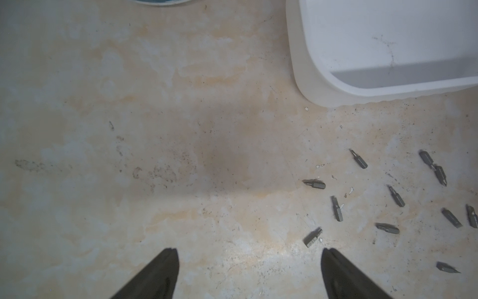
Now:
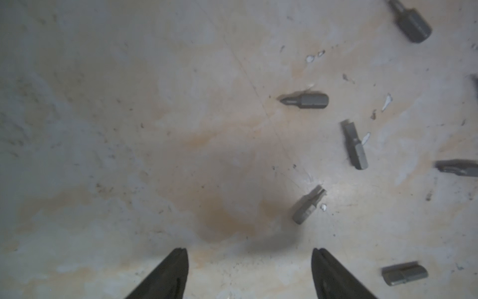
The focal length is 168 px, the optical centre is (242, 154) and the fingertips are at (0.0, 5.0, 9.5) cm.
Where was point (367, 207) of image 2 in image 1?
[343, 243]
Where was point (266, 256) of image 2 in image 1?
[287, 266]
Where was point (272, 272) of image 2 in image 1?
[289, 278]
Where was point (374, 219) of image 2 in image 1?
[346, 251]
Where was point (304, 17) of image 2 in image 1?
[316, 150]
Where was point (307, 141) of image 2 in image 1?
[314, 203]
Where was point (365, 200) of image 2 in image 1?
[342, 239]
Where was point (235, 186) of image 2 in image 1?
[276, 220]
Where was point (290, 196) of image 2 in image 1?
[304, 231]
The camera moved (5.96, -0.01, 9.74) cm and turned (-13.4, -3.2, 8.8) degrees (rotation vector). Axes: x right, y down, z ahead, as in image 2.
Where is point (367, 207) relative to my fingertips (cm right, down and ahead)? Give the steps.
Match in image 1: (343, 243)
Lens distortion: small, but non-square pixels can throw off triangulation
Depth ≈ 10.1 cm
Right of the camera ≈ 7.5 cm
Down from the camera ≈ 3.0 cm
Offset = (right, down, depth) - fingertips = (7.5, 3.0, 10.1) - (0.0, 5.0, 9.5) = (7.5, -2.0, 0.6) cm
Is that point where the fingertips would close? no
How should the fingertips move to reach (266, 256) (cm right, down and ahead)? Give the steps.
Match in image 1: (287, 266)
Lens distortion: small, but non-square pixels can throw off triangulation
Depth ≈ 10.8 cm
Right of the camera ≈ 1.5 cm
Down from the camera ≈ 6.1 cm
Offset = (right, down, depth) - fingertips = (1.5, 6.1, 10.8) - (0.0, 5.0, 9.5) = (1.5, 1.1, 1.3) cm
Is that point where the fingertips would close? maybe
